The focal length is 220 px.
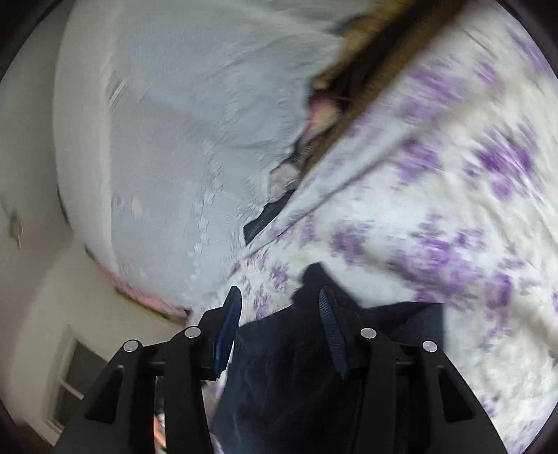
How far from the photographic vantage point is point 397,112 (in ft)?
0.491

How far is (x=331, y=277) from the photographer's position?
231mm

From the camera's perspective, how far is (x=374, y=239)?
0.174 meters

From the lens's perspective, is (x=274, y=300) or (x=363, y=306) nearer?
(x=363, y=306)

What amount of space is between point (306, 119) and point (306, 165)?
0.397ft

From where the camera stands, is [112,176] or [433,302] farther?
[112,176]

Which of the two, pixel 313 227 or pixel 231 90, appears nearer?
pixel 313 227

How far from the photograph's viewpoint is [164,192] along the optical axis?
2.008 feet

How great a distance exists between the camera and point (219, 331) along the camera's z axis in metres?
0.082

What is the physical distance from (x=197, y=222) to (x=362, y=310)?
0.631m

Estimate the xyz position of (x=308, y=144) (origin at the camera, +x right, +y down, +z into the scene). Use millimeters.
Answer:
(60, -201, 431)

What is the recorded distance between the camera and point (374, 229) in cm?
17.6

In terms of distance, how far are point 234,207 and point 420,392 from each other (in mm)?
617

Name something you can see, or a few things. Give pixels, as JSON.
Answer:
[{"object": "white wall", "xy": [31, 146]}]

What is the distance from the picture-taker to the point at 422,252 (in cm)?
12.6

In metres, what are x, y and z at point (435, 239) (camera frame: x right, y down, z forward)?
(0.105, 0.001, 0.119)

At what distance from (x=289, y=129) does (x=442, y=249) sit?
37.2cm

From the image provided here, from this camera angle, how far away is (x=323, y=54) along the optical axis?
25.1 centimetres
